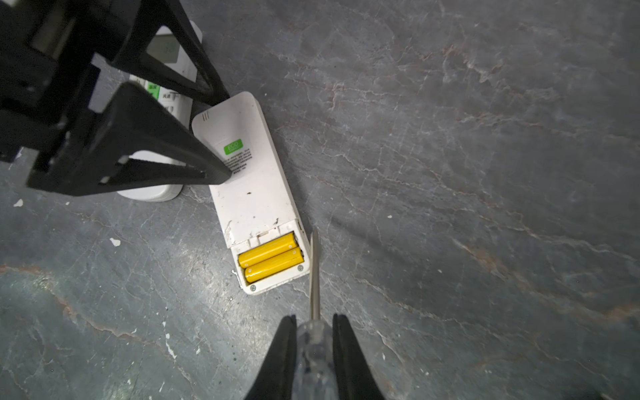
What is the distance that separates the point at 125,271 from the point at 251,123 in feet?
0.52

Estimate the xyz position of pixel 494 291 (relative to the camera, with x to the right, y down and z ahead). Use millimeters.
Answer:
(119, 57, 146)

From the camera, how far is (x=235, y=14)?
204 mm

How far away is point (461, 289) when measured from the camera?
14.9cm

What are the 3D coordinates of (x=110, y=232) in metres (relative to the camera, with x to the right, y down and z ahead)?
(-0.176, 0.027, 0.195)

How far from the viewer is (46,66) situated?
7.3cm

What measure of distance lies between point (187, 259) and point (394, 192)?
0.555 ft

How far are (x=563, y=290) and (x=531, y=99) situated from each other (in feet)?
0.40

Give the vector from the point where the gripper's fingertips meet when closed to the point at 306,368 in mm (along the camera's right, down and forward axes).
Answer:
(-1, -5, -30)

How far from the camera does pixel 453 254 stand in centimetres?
15.2

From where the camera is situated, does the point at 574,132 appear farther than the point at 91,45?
Yes

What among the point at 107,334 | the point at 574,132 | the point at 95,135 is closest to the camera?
the point at 95,135

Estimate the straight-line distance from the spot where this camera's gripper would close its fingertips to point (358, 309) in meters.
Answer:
0.07

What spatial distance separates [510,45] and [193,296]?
0.30 meters

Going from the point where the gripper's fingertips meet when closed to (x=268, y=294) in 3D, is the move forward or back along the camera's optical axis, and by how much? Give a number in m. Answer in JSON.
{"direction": "forward", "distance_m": 0.073}

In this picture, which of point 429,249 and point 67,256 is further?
point 67,256

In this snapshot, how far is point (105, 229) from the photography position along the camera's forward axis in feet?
0.64

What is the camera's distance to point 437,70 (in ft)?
0.56

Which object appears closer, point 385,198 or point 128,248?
point 385,198

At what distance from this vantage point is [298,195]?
0.568 ft

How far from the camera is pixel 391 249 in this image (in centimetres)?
15.9

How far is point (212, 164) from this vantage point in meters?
0.14

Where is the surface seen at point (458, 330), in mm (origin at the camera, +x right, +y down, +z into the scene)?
(95, 81, 146)

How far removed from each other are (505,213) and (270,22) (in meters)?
0.23

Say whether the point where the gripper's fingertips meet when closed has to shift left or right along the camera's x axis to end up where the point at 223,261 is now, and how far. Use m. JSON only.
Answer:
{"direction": "left", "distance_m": 0.069}

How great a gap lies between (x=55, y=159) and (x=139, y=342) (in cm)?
15.4

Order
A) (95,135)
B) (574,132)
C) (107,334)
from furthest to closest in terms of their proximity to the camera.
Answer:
(107,334) > (574,132) > (95,135)
